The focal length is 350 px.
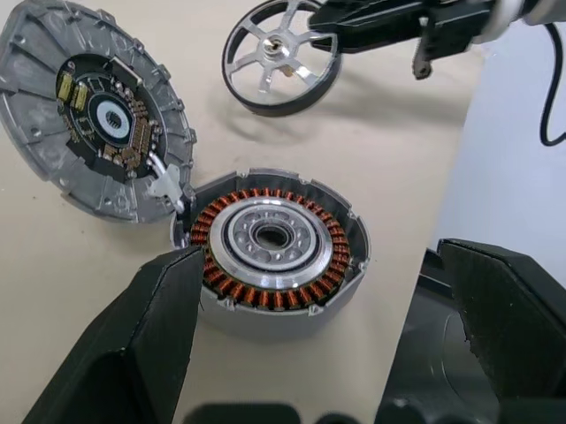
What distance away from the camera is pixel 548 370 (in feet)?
0.204

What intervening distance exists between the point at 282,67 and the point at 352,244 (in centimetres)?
12.2

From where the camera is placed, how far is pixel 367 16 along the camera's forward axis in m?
0.198

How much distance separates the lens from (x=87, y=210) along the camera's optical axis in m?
0.107

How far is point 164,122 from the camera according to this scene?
0.505 ft

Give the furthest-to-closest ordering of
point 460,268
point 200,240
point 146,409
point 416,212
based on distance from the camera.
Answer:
point 416,212
point 200,240
point 460,268
point 146,409

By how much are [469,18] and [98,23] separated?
7.50 inches

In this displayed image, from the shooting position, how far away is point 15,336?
0.125m

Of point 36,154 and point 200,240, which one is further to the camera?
point 200,240

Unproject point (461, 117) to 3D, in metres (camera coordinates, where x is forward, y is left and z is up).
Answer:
(0.306, -0.157, 0.085)

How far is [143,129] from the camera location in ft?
0.472

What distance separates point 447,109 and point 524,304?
11.22 inches

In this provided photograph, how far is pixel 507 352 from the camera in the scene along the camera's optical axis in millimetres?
72

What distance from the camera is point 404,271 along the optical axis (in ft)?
0.604

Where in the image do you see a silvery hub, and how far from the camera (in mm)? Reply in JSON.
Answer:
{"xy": [281, 244], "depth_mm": 151}

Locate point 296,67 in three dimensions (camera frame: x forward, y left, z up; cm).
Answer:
(21.2, -0.8, 8.9)

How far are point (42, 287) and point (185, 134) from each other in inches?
3.41

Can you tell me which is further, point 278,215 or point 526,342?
point 278,215
